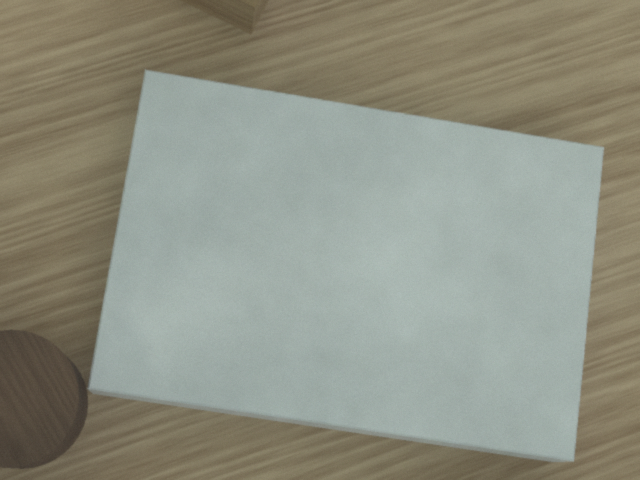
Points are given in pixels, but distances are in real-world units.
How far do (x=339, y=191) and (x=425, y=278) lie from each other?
0.176 feet

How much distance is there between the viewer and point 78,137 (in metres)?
0.555

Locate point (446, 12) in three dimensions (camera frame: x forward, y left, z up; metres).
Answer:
(0.586, -0.061, 0.111)

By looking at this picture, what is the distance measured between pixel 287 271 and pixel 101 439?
0.363 ft

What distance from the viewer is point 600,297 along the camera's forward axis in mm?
566

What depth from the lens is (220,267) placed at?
1.704 feet

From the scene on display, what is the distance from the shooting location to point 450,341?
0.523 m

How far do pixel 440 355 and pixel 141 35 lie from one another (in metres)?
0.205

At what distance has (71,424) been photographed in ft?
1.595

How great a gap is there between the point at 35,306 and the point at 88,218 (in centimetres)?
4.6

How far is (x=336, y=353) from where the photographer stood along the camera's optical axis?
517 millimetres

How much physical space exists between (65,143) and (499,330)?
0.703 feet

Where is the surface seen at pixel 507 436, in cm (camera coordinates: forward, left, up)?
(51.8, -8.0, -8.4)

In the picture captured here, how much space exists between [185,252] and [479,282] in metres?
0.129

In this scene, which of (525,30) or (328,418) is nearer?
(328,418)

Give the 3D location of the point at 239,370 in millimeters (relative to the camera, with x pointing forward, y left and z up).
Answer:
(512, 34, -55)

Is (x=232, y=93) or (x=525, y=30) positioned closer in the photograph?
(x=232, y=93)

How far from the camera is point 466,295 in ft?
1.733

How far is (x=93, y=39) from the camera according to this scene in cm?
56.5

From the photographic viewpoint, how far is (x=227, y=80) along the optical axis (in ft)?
1.864
